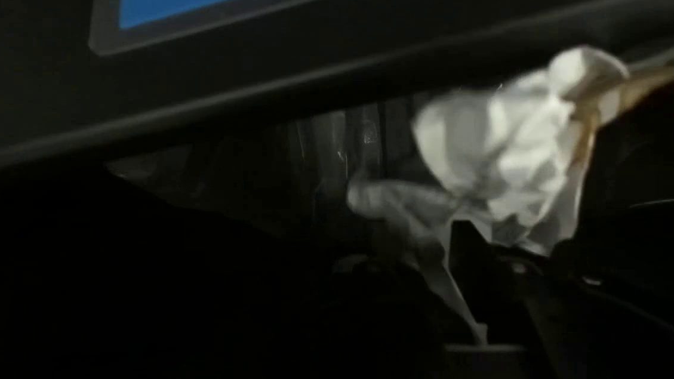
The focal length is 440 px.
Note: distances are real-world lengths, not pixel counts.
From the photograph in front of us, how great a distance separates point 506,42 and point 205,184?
18.7cm

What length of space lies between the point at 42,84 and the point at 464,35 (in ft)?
0.341

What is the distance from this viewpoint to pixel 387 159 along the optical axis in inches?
18.18

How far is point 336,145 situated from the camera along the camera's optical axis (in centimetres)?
41.7

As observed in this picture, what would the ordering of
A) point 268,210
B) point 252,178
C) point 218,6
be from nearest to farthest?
1. point 218,6
2. point 252,178
3. point 268,210

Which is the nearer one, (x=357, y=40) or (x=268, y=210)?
(x=357, y=40)

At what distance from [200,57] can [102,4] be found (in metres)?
0.035

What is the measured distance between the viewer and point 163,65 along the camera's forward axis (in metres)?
0.102

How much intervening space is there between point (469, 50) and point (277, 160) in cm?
25.2

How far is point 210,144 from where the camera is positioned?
0.758 ft

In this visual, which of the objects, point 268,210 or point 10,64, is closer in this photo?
point 10,64

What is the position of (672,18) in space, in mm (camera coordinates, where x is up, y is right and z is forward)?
(31, 61, 79)

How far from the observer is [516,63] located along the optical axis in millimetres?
89

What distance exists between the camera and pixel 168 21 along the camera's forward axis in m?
0.105

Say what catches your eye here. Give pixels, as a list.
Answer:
- crumpled paper [511,144]

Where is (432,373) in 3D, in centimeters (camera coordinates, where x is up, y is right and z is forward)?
(-3.3, 1.7, 7.9)

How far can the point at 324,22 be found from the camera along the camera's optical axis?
0.304 feet

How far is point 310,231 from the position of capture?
15.15 inches
